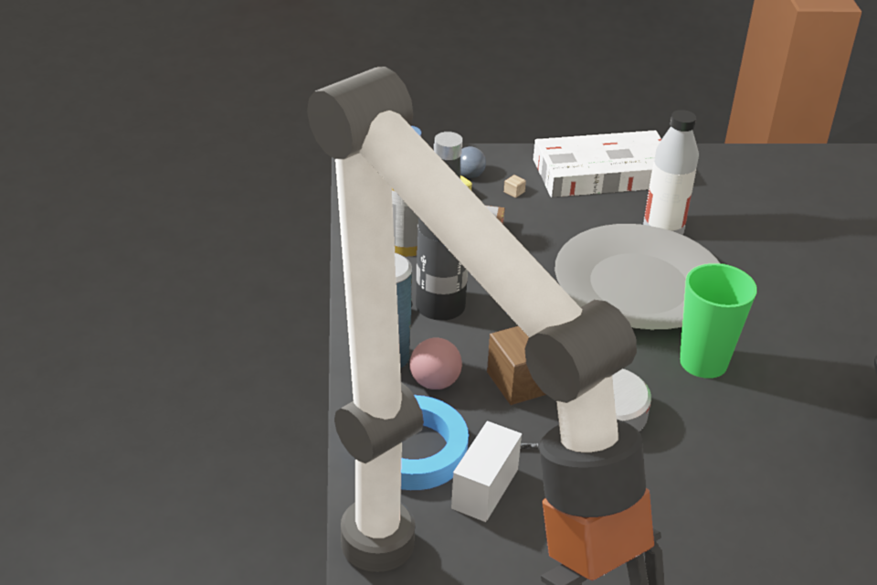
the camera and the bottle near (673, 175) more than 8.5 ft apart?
nope
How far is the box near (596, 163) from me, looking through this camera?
6 ft.
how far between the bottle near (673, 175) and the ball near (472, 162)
1 ft or so.
